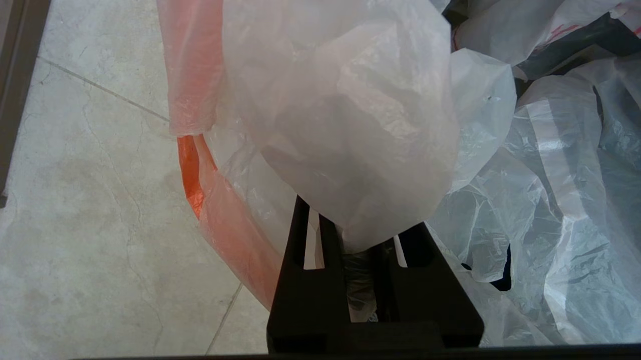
Where along the depth axis is the spot at pixel (29, 185), counting from the camera? Measure in centimeters.
The z-distance from the camera to the spot at pixel (29, 185) is 38.7 cm.
What is the distance between the camera and the spot at pixel (160, 146)? Measure in centimeters.
Relative to the camera, the spot at pixel (160, 146) sits at a depth of 35.4 cm.
How far into the scene is the spot at pixel (40, 155), counting from the camera? Measure in centimeters.
The distance between the lens and the spot at pixel (40, 155) is 37.4 cm.
Can you measure the spot at pixel (140, 21) to the spot at pixel (40, 155)? Measure in centimeters.
From the spot at pixel (140, 21) to the spot at pixel (40, 155) it is 20.2 cm.
At what distance from the camera does the spot at pixel (140, 21) appear? Measure in centimeters.
The camera sees the spot at pixel (140, 21) at a depth of 31.8 cm.
Find the distance between the spot at pixel (64, 318) and the camera. Measure in centimeters.
From where the picture was taken, the spot at pixel (64, 318) is about 43.9 cm away.
Is it more than 70 cm from the camera to the spot at pixel (40, 192)?
nope
